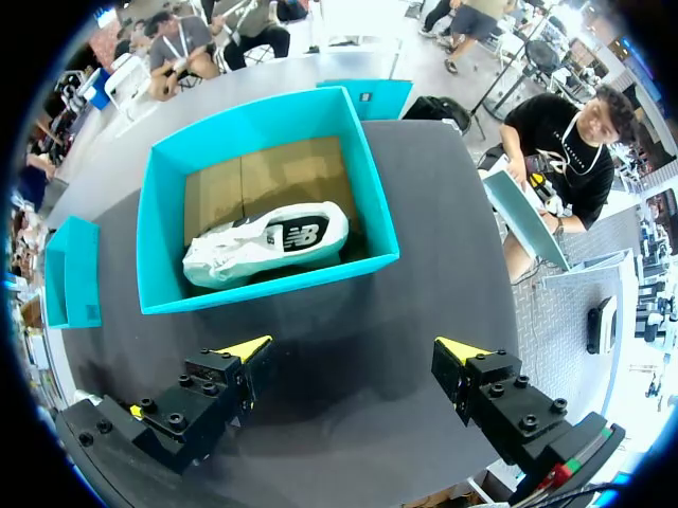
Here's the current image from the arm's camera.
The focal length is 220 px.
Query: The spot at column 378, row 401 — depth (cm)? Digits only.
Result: 35.7
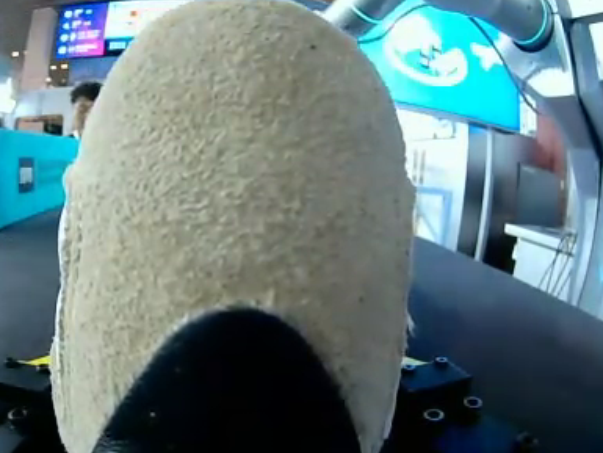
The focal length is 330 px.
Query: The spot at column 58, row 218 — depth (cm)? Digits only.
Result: 41.1
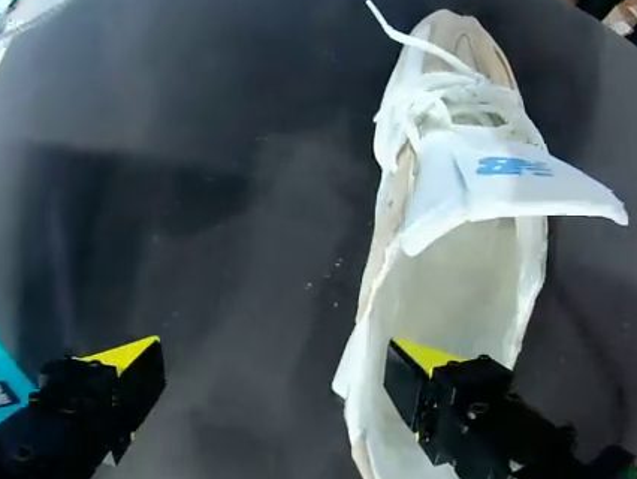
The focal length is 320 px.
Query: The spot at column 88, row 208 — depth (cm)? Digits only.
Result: 26.6
